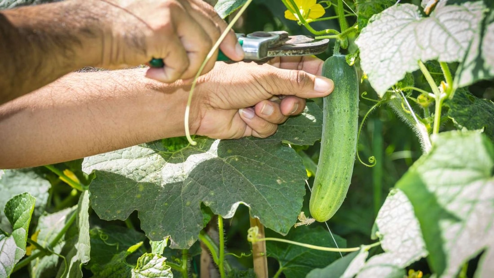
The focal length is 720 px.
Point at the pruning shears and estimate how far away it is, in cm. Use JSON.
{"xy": [269, 47], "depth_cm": 68.3}
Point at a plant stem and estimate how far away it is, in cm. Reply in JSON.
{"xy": [310, 245], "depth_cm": 68.9}
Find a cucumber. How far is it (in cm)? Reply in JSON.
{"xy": [336, 139], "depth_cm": 69.1}
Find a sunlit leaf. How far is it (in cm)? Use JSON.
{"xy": [205, 182], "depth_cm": 73.4}
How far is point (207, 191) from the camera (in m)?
0.72
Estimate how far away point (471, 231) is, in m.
0.50
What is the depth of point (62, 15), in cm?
62.1
